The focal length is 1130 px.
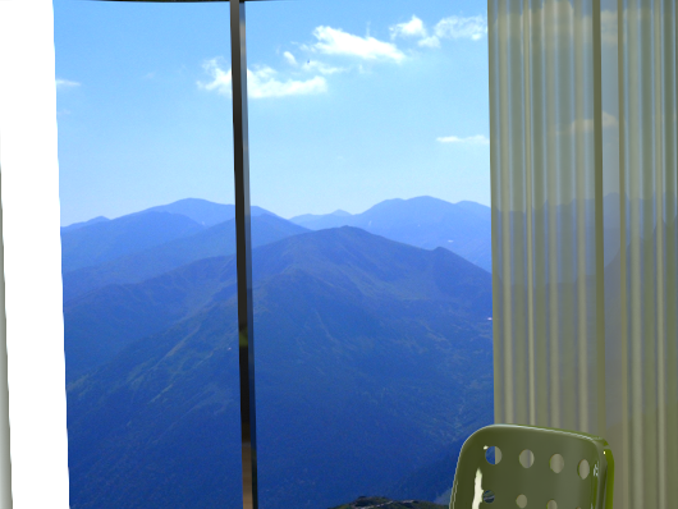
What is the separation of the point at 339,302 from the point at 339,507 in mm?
2018

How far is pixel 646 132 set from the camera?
178 inches

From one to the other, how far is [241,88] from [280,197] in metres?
6.17

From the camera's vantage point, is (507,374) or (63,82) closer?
(507,374)

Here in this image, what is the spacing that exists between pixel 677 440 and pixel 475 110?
6719 millimetres

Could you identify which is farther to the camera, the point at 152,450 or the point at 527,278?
the point at 152,450

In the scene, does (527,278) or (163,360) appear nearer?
(527,278)

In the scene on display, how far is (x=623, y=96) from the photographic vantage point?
456 centimetres

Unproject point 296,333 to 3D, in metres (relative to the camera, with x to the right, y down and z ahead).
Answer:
(-0.42, 0.77, 11.11)

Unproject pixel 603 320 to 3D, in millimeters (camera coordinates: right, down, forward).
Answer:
(1045, 263, 4550)

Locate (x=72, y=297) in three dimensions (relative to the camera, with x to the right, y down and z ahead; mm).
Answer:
(-2545, 408, 10702)

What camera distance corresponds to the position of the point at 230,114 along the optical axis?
1111 centimetres

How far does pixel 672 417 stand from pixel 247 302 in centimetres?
182

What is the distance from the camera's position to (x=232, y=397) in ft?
36.4

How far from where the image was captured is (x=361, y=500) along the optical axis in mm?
11081

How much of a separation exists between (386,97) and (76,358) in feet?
12.8

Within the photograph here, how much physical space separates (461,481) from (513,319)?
5.73ft

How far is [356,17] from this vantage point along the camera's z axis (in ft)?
36.3

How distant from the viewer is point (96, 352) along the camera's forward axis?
10804 millimetres

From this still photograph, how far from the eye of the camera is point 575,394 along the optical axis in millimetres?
4589

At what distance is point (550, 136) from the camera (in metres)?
4.58
